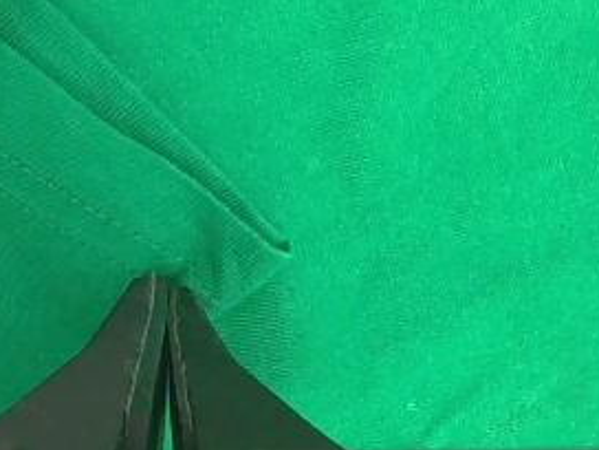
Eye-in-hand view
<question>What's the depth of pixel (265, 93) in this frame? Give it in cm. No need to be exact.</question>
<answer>I'd say 14 cm.</answer>
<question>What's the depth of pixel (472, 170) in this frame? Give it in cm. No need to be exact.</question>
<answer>I'd say 15 cm.</answer>
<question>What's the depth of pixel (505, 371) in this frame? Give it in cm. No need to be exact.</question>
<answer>I'd say 17 cm.</answer>
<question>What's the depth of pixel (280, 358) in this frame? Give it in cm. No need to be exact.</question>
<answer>I'd say 16 cm.</answer>
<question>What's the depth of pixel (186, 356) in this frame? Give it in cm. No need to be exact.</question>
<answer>I'd say 11 cm.</answer>
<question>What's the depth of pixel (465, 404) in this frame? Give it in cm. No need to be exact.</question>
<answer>I'd say 17 cm.</answer>
